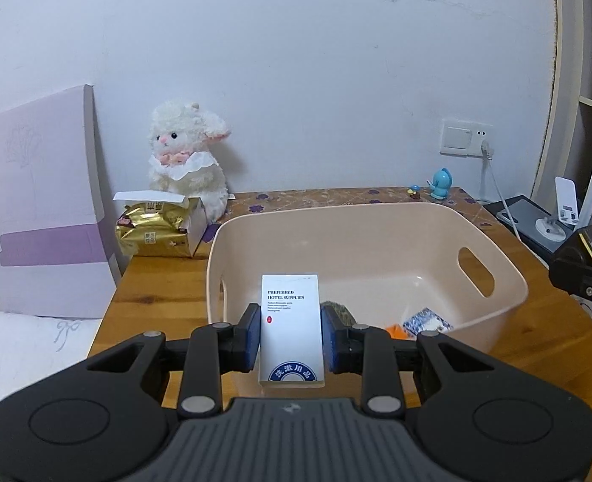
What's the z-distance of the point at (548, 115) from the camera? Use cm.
Somewhere near 65.2 cm.
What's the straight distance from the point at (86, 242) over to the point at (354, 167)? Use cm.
I'd say 61.8 cm.
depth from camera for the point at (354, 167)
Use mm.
690 mm, roughly.
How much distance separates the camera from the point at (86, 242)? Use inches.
22.8 in, roughly.
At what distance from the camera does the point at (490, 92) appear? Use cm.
The camera is 61.5 cm from the point at (490, 92).
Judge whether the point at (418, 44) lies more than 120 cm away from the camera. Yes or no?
no
